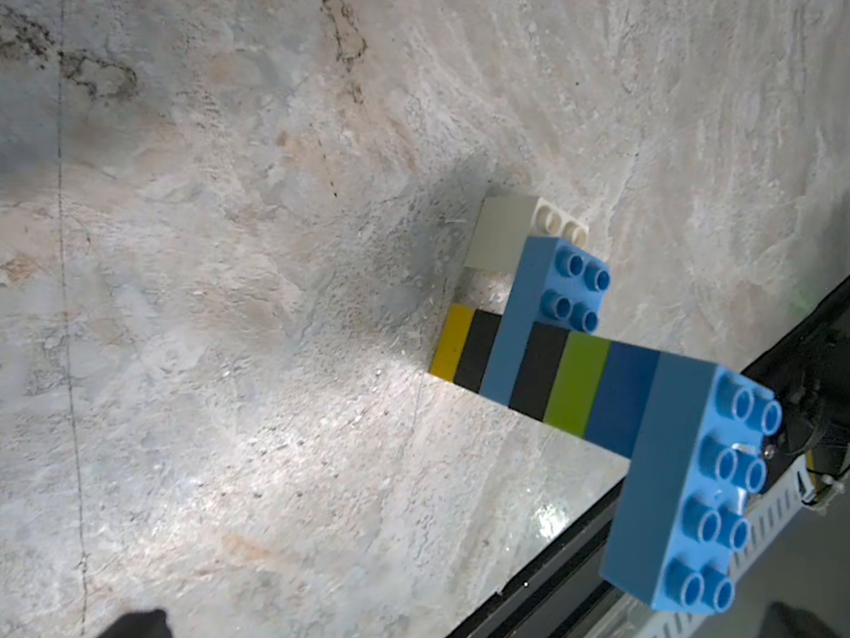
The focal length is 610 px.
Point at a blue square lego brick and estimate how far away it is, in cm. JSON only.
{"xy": [711, 415], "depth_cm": 16.3}
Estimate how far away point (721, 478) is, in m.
0.162
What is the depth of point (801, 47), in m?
0.411
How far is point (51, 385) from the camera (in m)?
0.194
